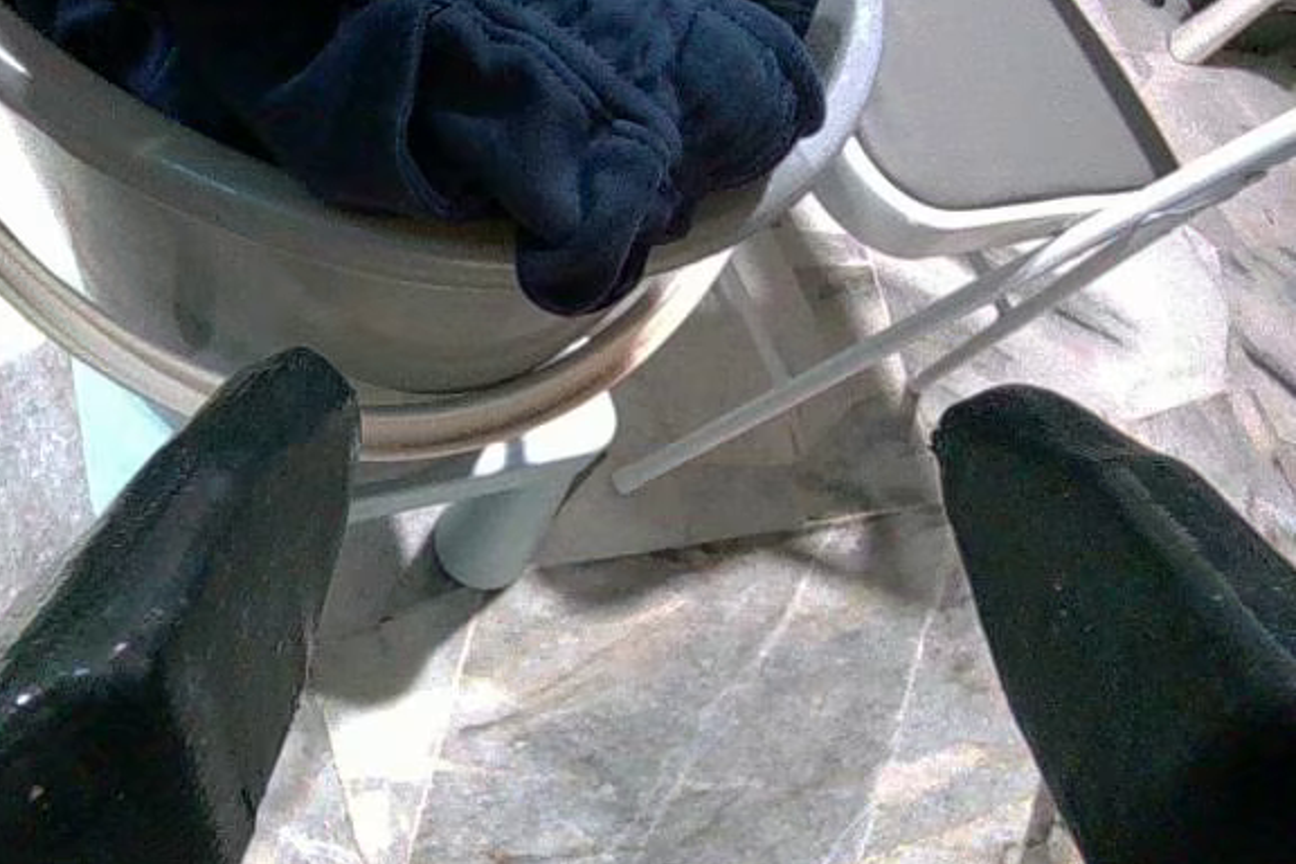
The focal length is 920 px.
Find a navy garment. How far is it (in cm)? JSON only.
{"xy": [543, 68], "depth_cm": 18.0}
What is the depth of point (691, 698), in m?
0.849
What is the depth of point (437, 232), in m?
0.199
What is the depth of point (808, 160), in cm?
28.6
